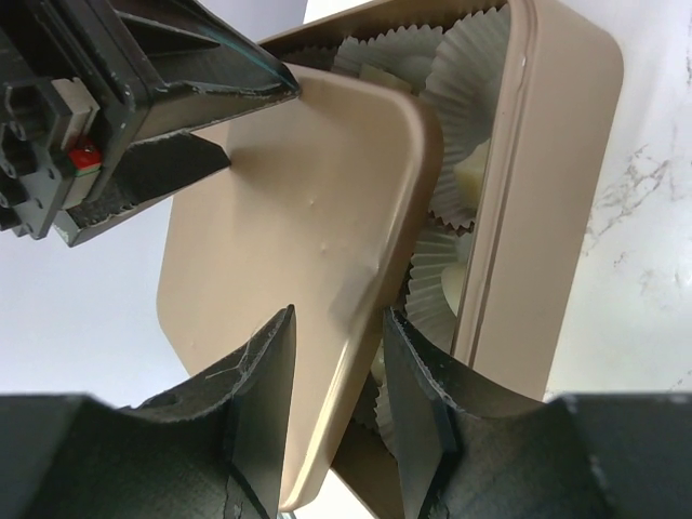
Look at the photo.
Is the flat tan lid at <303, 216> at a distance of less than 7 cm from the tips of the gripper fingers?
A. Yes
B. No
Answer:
A
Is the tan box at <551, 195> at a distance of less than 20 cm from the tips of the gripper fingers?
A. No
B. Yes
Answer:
B
